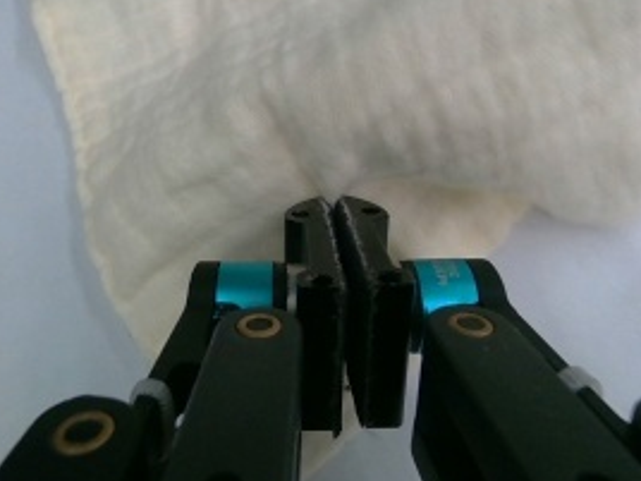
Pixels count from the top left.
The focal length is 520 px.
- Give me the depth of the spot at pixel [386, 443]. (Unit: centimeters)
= 10.1
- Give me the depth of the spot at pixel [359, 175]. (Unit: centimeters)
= 10.4
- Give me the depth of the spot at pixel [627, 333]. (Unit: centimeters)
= 11.2
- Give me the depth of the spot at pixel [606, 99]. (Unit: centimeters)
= 12.1
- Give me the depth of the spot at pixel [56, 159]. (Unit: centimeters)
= 12.3
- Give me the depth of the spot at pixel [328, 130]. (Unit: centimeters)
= 10.0
